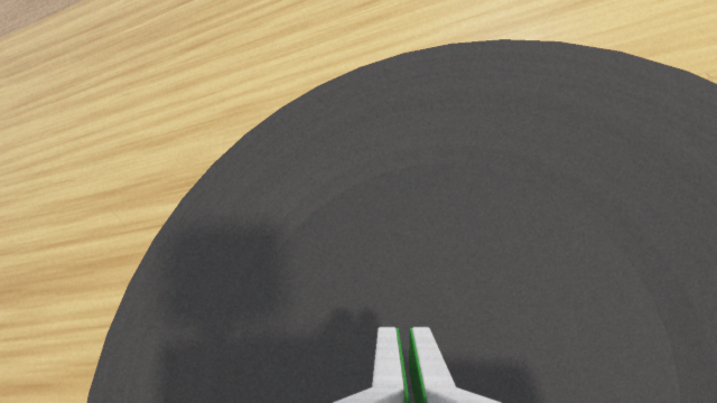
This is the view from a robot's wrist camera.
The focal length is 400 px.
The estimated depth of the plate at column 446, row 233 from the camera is 158 millimeters.
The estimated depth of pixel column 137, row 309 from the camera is 176 millimeters.
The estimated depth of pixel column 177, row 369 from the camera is 163 millimeters.
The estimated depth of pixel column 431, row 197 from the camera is 169 millimeters.
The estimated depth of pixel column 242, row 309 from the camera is 174 millimeters.
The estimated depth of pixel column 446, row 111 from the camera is 180 millimeters.
